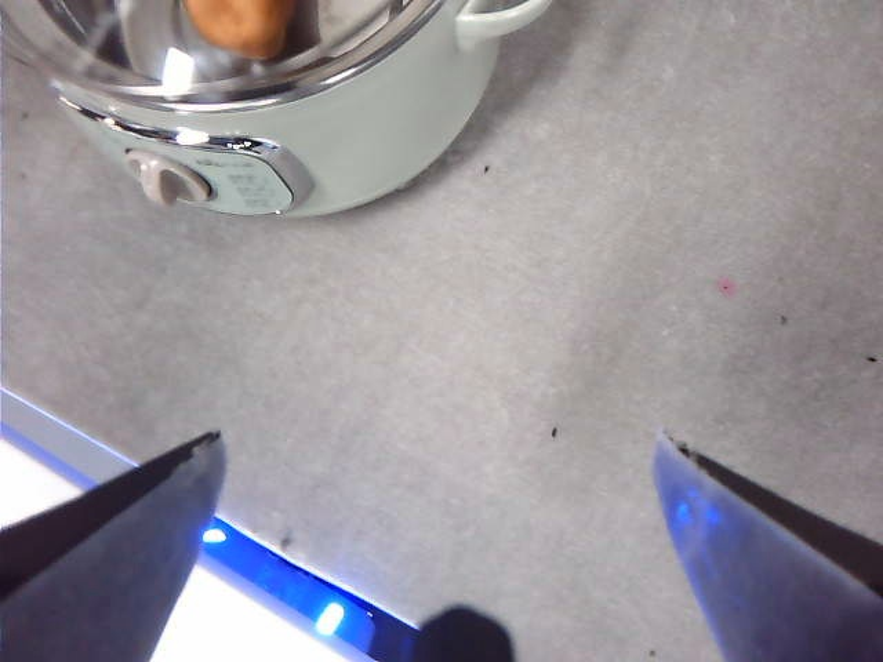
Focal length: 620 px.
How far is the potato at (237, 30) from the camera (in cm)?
30.3
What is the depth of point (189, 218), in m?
0.394
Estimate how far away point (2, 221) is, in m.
0.397
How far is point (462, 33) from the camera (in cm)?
28.0
